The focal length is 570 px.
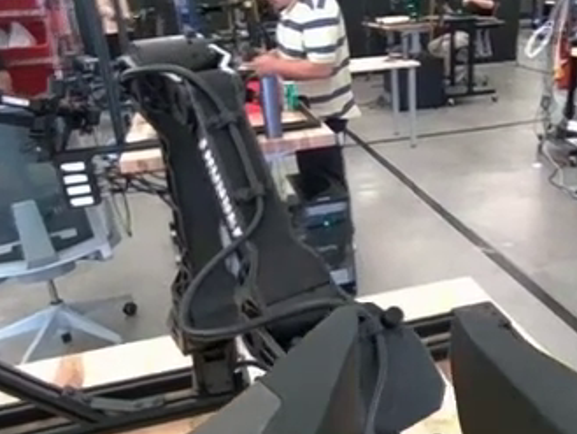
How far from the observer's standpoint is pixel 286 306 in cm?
40.8

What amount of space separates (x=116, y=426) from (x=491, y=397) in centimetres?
65.9

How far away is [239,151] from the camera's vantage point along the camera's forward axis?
17.56 inches

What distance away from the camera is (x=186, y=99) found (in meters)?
0.457

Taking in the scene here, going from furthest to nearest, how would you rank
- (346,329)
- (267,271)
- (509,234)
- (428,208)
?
(428,208) → (509,234) → (267,271) → (346,329)

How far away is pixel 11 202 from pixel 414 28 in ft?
14.729

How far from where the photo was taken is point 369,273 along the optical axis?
2.987 meters

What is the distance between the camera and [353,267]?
2742mm

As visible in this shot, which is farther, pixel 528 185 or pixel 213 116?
pixel 528 185

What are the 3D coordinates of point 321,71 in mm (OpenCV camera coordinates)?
(153, -636, 2508)

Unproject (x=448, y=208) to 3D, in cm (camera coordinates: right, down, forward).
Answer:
(105.6, -5.9, 365.8)

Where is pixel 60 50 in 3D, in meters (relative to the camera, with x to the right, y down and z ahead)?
(-1.672, -1.235, 4.476)

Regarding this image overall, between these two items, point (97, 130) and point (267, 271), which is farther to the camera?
point (97, 130)

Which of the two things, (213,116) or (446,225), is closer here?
(213,116)

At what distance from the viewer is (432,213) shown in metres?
3.601

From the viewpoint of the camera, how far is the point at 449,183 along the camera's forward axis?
4061 millimetres

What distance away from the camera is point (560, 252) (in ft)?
9.628

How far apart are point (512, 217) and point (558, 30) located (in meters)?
1.643

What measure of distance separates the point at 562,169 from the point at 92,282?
10.812 ft

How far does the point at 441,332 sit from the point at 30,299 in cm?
269.7

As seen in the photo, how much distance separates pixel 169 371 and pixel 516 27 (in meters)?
5.983

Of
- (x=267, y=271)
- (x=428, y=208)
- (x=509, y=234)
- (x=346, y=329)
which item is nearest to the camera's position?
(x=346, y=329)

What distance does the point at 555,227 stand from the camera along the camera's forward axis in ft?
10.538
